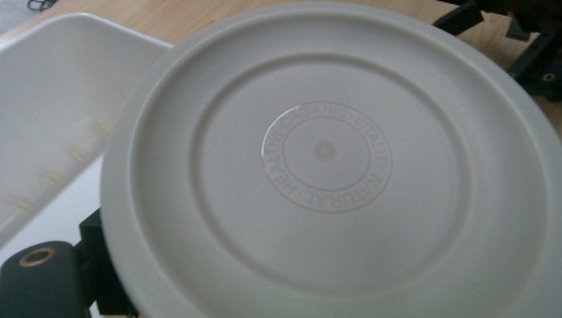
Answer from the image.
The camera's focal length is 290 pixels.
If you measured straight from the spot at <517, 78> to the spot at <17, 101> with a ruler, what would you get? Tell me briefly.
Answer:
Roughly 32.8 cm.
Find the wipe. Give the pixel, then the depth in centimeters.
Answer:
I can't see the wipe here.
